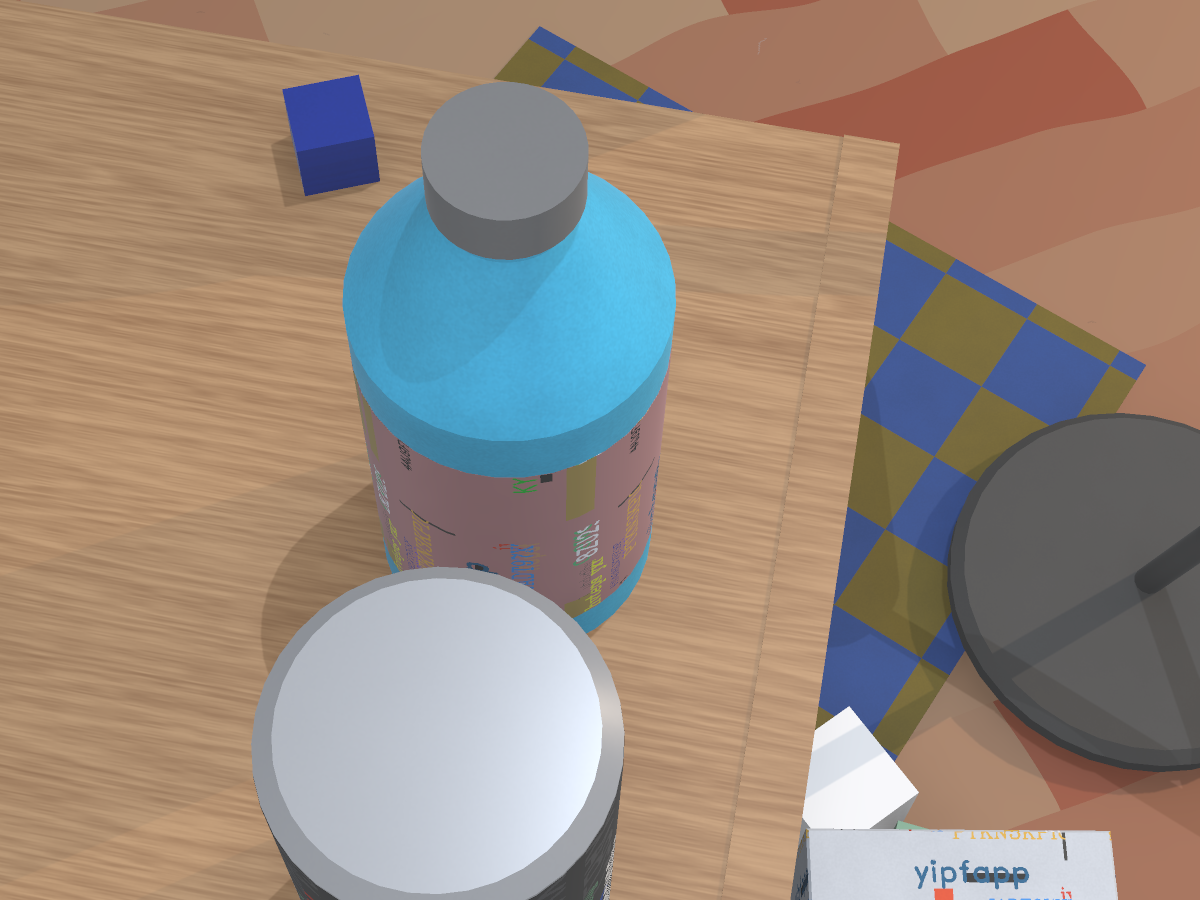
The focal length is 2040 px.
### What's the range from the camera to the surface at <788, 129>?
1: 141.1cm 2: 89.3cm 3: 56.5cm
3

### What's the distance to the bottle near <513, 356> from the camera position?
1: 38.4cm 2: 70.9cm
1

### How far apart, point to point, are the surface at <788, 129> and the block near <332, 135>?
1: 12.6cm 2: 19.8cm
1

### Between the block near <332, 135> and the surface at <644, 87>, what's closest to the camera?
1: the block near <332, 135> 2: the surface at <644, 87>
1

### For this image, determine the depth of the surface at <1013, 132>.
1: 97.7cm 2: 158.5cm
1

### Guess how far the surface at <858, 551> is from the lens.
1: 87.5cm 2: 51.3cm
1

